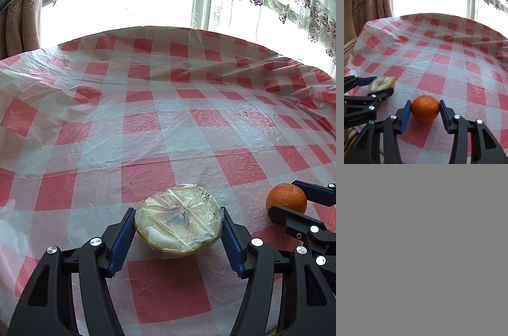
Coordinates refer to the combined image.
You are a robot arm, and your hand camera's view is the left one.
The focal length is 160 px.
Q: What's the camera depth reading for the checkered bench at pixel (151, 134)?
A: about 21.8 centimetres
Q: When you look at this picture and think about how far things are from the camera, which would you say is nearer, the surface at (86, 140) or the plastic-wrapped cut fruit at pixel (179, 224)?
A: the plastic-wrapped cut fruit at pixel (179, 224)
Q: What's the z-distance of the surface at (184, 158) from the camera?
A: about 18.8 centimetres
Q: dist the plastic-wrapped cut fruit at pixel (179, 224) to the checkered bench at pixel (151, 134)?
A: about 14.7 centimetres
Q: In three-dimensional space, how far apart are the surface at (144, 63) and the surface at (282, 127)?
A: about 37.8 centimetres
Q: how far away is the surface at (164, 108) from the camera in this shot
A: about 27.3 centimetres
